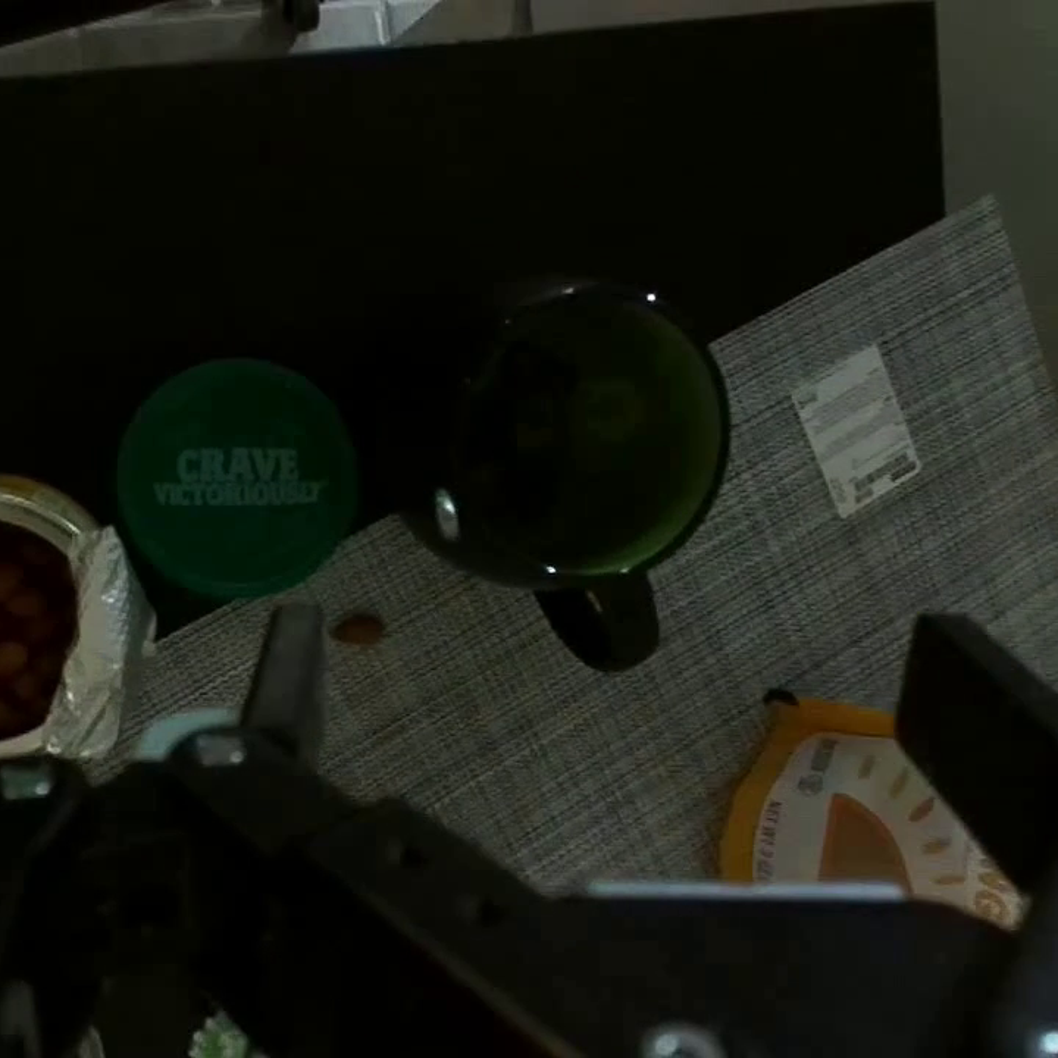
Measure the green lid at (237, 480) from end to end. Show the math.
True size ≈ 8.5 cm
Edges: (237, 360), (237, 597)
Size in pixels = 597 − 360 = 237 px
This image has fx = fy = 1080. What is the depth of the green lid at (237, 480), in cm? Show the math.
Depth = focal length × true size ÷ size in pixels = 1080 × 8.5 ÷ 237 = 38.7 cm
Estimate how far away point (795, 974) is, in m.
0.086
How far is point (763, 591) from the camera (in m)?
0.454
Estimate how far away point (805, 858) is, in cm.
41.5
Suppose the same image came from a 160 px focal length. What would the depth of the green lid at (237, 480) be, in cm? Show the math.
Depth = focal length × true size ÷ size in pixels = 160 × 8.5 ÷ 237 = 5.7 cm
